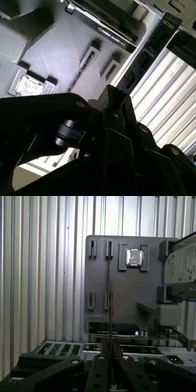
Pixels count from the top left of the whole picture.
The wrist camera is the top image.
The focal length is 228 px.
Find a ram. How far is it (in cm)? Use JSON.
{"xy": [154, 45], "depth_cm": 13.3}
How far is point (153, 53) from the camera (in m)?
0.13
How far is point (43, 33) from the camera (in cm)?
27.2
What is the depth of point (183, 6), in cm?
15.5
